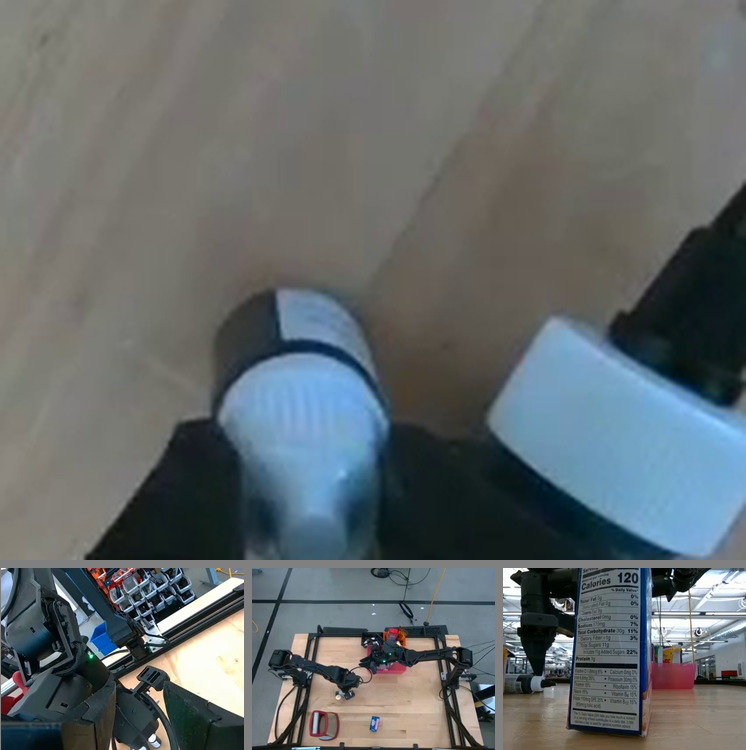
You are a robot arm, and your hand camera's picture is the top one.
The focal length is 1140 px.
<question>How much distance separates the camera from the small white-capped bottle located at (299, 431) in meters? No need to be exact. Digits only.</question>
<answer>0.10</answer>
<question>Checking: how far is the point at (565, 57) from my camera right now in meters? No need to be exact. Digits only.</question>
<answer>0.13</answer>
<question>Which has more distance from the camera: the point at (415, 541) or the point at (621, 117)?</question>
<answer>point at (621, 117)</answer>
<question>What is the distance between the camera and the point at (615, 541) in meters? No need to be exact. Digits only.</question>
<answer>0.12</answer>
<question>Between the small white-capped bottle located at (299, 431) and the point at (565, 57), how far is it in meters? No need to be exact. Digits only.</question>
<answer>0.06</answer>
